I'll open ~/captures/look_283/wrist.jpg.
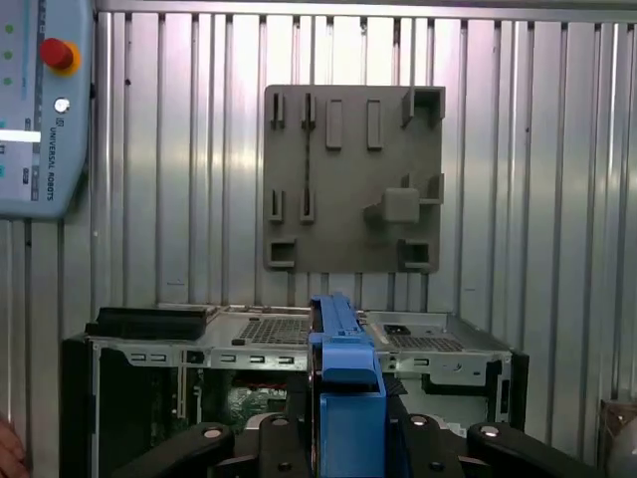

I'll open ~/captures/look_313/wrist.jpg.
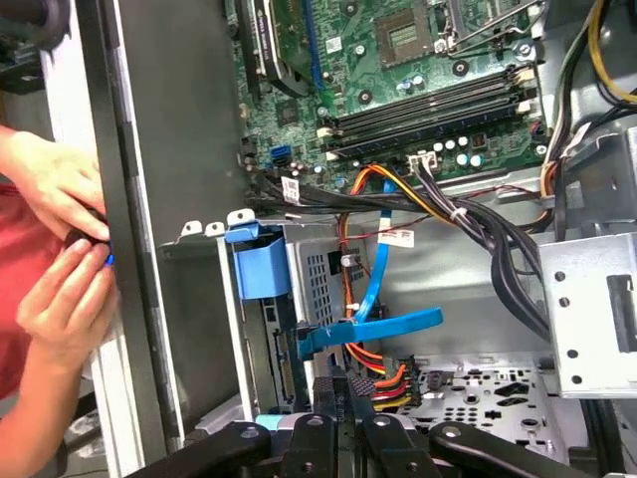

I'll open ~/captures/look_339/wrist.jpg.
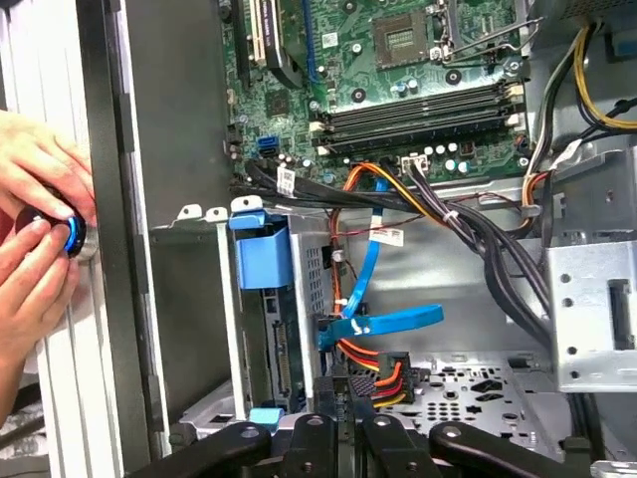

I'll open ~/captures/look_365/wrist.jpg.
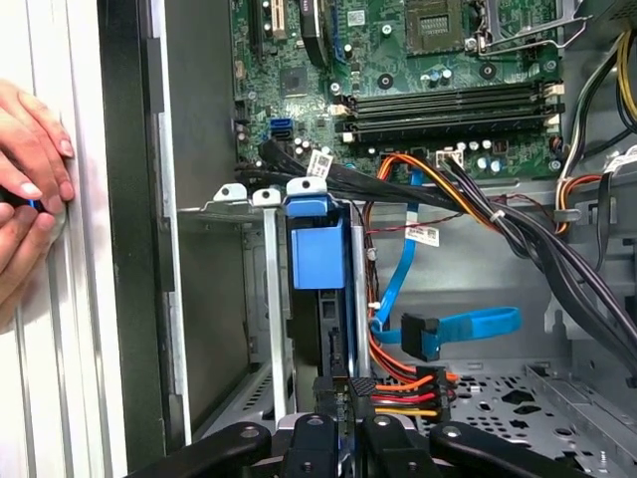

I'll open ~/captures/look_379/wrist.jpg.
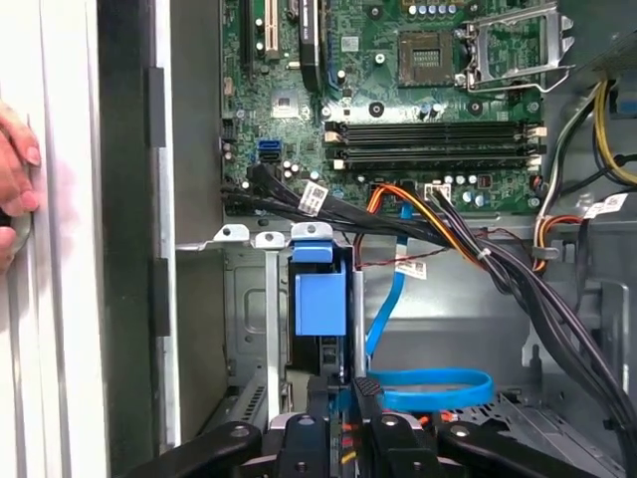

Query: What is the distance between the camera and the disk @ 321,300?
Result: Approx. 16.7 centimetres.
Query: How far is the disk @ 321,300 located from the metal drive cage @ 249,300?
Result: Approx. 17.0 centimetres.
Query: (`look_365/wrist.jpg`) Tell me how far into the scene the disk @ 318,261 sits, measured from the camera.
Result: Approx. 16.9 centimetres.
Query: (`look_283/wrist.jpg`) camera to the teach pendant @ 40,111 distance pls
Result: Approx. 43.4 centimetres.
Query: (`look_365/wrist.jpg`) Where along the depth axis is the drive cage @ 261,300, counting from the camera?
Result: Approx. 33.3 centimetres.
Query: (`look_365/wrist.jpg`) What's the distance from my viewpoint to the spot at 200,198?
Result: Approx. 22.3 centimetres.
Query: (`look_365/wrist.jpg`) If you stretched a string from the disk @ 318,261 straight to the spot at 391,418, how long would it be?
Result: Approx. 7.3 centimetres.
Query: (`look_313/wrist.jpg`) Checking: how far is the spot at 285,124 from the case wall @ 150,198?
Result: Approx. 16.2 centimetres.
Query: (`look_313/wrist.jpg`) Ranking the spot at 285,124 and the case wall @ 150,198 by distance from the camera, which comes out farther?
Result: The spot at 285,124.
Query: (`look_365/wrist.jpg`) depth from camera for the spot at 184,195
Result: Approx. 19.6 centimetres.
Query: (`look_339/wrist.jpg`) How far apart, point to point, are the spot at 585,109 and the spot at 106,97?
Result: Approx. 29.7 centimetres.
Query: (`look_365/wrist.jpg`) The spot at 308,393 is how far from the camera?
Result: Approx. 17.7 centimetres.
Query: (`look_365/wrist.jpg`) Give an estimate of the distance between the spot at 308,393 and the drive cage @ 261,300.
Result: Approx. 16.2 centimetres.
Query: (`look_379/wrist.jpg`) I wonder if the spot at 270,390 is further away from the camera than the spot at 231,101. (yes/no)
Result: No.
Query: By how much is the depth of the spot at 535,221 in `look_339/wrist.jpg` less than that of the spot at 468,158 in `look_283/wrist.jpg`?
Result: 20.1 centimetres.
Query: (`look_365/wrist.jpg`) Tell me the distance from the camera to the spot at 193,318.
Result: Approx. 22.2 centimetres.
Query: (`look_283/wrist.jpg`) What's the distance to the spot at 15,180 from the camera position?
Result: Approx. 43.9 centimetres.
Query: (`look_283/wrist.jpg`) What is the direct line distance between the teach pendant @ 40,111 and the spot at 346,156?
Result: Approx. 34.6 centimetres.
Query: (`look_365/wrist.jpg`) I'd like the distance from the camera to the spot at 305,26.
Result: Approx. 24.2 centimetres.
